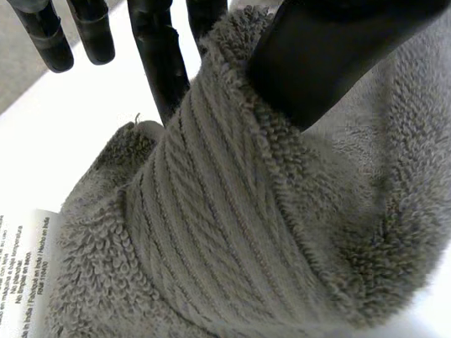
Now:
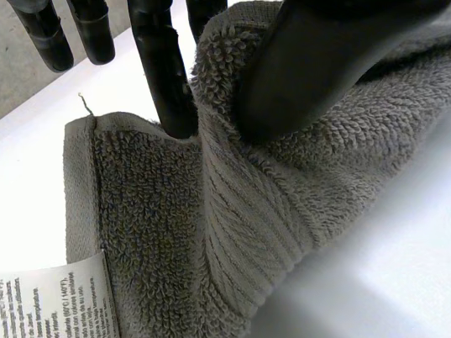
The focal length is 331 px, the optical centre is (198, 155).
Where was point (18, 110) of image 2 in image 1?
[13, 108]
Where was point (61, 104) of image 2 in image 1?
[58, 99]
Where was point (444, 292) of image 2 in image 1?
out of view
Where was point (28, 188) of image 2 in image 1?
[39, 195]
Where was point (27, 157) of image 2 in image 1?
[32, 160]
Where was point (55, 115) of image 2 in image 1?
[53, 111]
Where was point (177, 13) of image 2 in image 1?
out of view
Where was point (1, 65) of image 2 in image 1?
out of view
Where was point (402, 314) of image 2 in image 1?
out of view
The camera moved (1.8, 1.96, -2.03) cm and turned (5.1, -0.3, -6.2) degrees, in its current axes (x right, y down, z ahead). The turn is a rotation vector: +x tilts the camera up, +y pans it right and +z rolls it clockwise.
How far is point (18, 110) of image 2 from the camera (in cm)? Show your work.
Match in image 1: (13, 108)
Lens distortion: small
With the camera's turn undone = (13, 108) rotated by (-5.1, 0.3, 6.2) degrees = (22, 119)
Shift in y = 119 - 110 = 9 px, too small to triangulate
Depth by eye ~ 66.5 cm
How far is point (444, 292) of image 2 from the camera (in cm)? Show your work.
Match in image 1: out of view, so can't triangulate
Depth by eye ~ 18.1 cm
